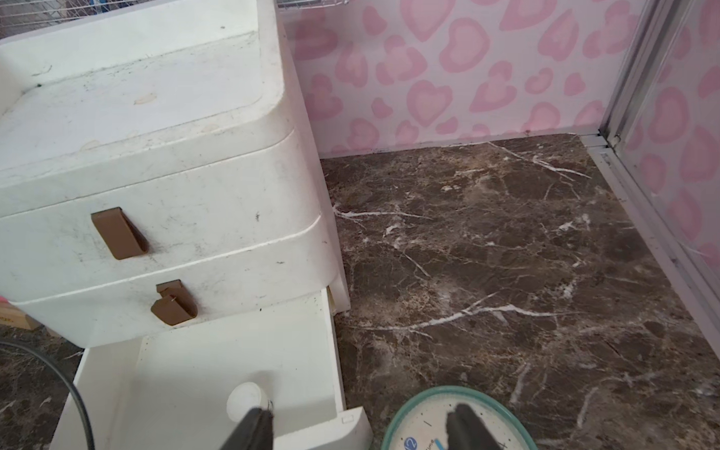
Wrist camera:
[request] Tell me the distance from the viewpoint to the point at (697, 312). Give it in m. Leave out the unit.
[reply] 0.346
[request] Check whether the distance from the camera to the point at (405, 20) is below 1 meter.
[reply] Yes.
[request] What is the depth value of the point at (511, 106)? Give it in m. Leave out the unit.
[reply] 0.567
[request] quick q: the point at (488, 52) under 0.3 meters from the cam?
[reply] No.
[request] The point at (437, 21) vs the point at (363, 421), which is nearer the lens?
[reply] point at (363, 421)
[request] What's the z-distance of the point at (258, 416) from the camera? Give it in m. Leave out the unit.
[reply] 0.086
